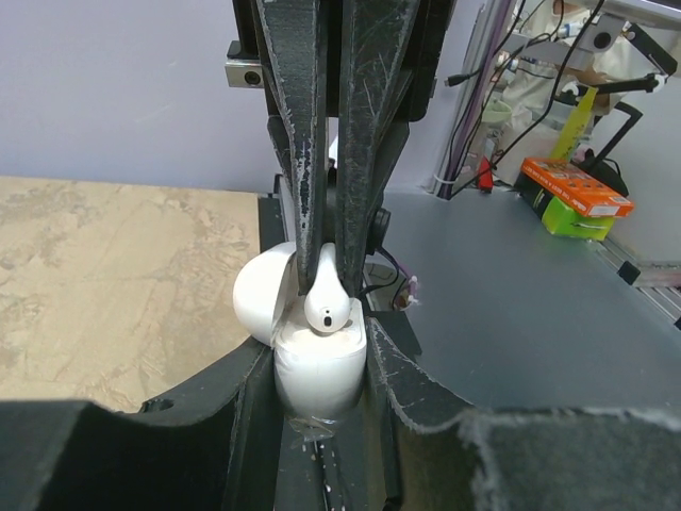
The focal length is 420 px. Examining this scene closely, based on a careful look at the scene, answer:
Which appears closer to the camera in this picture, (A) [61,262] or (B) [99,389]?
(B) [99,389]

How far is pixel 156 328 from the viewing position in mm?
412

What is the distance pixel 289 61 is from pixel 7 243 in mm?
528

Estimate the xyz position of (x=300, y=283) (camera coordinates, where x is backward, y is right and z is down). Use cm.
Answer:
(-11.3, -1.3, 0.7)

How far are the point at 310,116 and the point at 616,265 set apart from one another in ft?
2.34

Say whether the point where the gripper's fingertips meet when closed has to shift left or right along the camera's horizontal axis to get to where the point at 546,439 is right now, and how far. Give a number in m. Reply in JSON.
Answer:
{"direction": "right", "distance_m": 0.024}

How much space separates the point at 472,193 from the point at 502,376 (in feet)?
1.49

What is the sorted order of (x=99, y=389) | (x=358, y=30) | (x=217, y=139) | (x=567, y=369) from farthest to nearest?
(x=217, y=139)
(x=567, y=369)
(x=99, y=389)
(x=358, y=30)

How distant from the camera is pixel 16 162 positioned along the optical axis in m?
0.62

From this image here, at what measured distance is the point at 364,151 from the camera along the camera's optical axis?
0.10 m

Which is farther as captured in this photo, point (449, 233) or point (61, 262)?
point (449, 233)

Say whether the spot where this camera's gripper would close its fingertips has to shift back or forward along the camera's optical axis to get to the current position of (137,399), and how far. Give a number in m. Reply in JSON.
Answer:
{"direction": "forward", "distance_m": 0.198}

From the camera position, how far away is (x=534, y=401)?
412mm

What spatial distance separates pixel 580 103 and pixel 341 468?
0.79m

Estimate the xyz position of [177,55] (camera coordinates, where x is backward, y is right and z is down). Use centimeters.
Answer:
(-57.5, -23.8, -28.4)

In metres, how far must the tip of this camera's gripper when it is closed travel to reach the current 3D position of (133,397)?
0.28

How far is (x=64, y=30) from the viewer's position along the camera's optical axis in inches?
21.01

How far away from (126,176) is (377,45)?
670mm

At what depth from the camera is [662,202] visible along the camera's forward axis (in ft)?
6.71

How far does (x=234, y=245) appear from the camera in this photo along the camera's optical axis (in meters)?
0.55

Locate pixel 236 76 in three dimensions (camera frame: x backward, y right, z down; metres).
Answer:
(-0.158, -0.042, -0.070)

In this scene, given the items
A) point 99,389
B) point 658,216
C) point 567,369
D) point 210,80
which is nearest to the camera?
point 99,389

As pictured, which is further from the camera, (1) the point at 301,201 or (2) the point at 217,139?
(2) the point at 217,139

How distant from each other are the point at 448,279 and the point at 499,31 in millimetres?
379

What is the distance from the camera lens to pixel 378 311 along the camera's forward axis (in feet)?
1.58

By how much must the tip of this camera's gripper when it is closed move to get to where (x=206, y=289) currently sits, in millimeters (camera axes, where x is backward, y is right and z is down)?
(-321, -151, 10)

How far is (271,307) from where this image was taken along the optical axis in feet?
0.34
